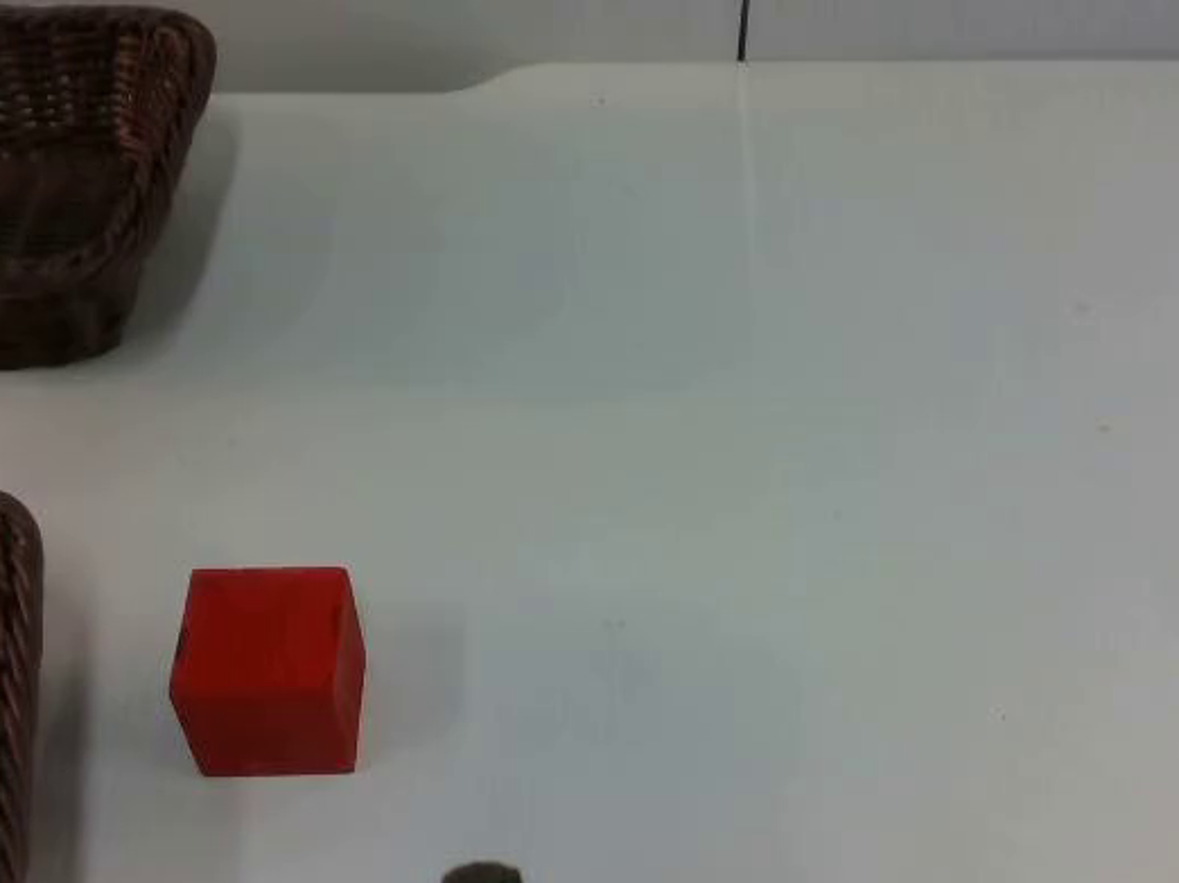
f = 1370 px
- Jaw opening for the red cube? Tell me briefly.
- To grasp the red cube, the gripper must open about 6.3 cm.
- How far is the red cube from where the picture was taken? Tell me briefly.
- The red cube has a depth from the camera of 40.5 cm.
